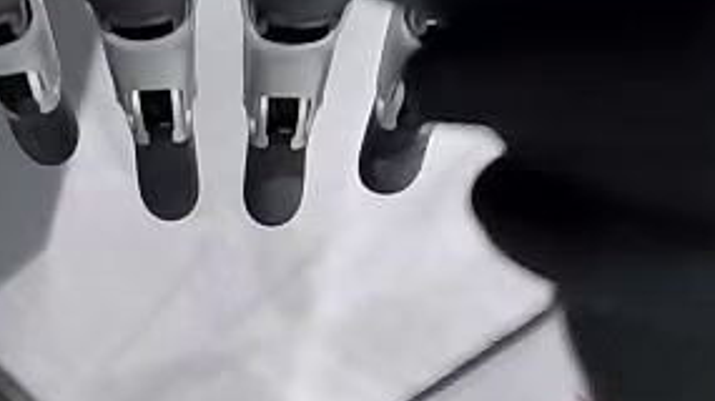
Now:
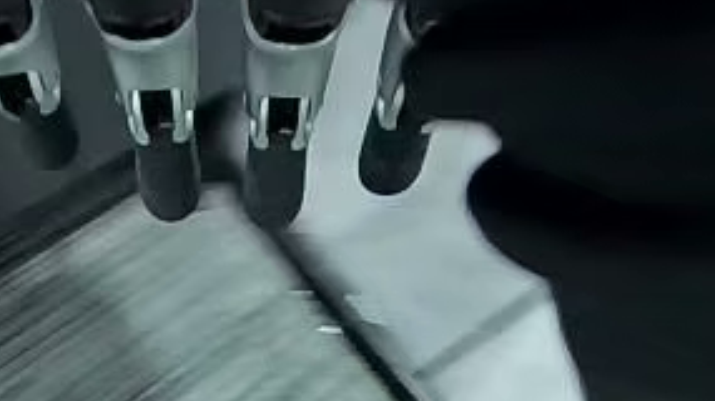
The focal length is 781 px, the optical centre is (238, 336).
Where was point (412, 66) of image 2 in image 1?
on the gripper
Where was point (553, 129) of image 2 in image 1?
on the gripper
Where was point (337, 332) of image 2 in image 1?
out of view
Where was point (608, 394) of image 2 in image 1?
on the gripper
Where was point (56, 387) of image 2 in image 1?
out of view
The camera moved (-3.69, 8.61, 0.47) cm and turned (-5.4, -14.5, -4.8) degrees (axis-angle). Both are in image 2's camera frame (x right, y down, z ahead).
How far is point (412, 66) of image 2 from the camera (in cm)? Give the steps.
In image 1: it moves with the camera, so can't triangulate
Depth by eye ≈ 7.5 cm
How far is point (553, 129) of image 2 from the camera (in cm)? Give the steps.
In image 1: it moves with the camera, so can't triangulate
Depth by eye ≈ 6.6 cm
